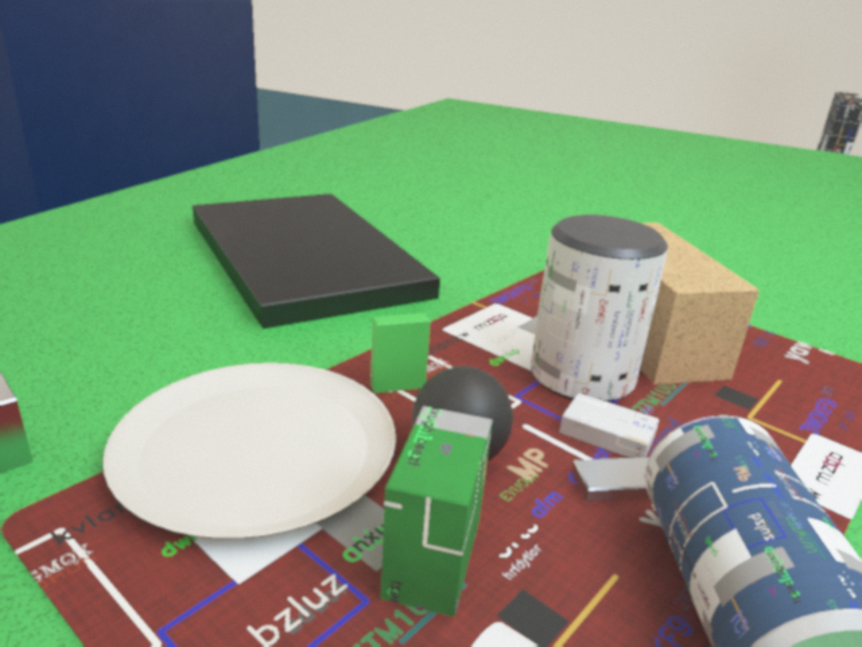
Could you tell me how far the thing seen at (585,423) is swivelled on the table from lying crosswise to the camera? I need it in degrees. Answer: 29°
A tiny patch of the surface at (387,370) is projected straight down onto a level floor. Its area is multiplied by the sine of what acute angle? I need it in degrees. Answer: 0°
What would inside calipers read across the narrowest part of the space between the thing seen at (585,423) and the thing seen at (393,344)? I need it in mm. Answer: 94 mm
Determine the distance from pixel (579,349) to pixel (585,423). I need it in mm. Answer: 50 mm
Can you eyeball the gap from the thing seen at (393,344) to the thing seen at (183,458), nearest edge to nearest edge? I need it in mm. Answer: 12 mm
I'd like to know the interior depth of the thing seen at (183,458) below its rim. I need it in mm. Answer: 9 mm
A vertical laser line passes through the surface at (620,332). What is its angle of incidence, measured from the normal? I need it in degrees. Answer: 90°
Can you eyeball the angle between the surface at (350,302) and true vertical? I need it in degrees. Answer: 0°
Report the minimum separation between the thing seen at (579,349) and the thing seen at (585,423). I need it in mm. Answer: 8 mm
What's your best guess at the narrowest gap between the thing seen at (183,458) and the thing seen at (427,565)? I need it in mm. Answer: 21 mm
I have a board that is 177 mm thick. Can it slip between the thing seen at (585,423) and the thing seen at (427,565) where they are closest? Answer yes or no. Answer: no
